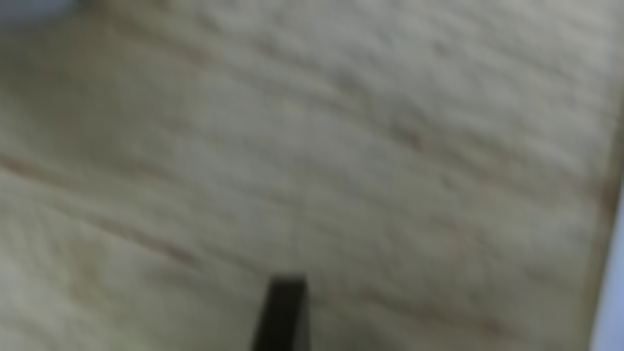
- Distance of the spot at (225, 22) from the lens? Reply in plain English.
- The distance from the camera to the spot at (225, 22) is 18.2 cm.
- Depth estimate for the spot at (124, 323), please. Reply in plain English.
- The camera sees the spot at (124, 323) at a depth of 18.5 cm.
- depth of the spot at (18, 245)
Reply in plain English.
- Measured from the camera, the spot at (18, 245) is 18.6 cm away.
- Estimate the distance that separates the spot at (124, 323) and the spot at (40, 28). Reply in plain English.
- The Euclidean distance from the spot at (124, 323) to the spot at (40, 28) measures 6.9 cm.
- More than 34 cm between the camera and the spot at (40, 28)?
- Nope
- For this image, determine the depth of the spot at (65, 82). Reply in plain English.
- The distance between the lens and the spot at (65, 82) is 18.4 cm.
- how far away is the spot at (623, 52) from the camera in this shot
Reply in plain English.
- The picture puts the spot at (623, 52) at a depth of 17.6 cm.
